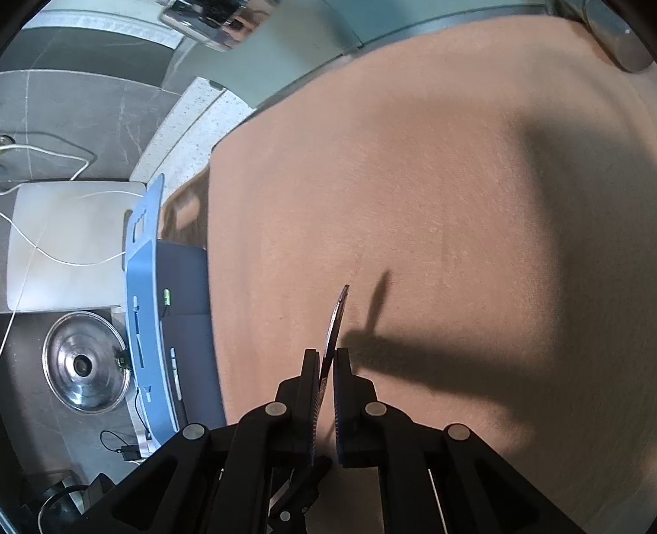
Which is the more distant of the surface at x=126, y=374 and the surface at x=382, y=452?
surface at x=126, y=374
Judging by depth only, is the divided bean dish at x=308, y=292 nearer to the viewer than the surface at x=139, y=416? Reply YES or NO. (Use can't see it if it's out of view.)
can't see it
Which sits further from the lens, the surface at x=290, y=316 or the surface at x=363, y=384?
surface at x=290, y=316
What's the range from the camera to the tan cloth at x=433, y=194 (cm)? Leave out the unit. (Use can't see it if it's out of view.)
11.3
